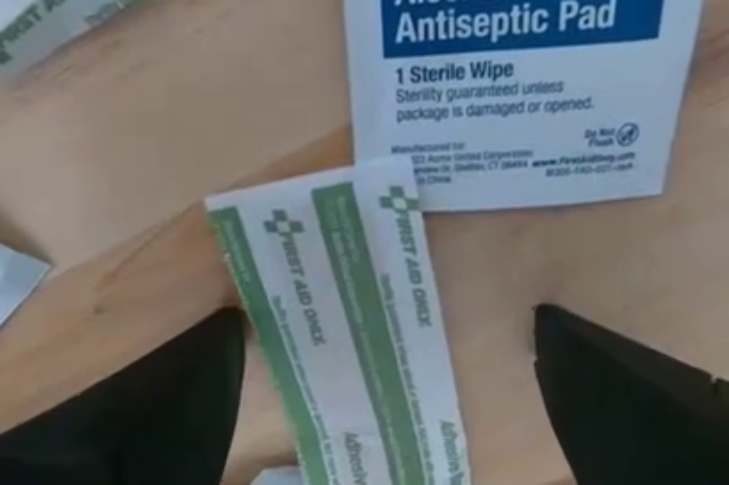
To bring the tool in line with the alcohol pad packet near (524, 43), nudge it right.
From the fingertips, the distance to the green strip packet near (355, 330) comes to 8 mm.
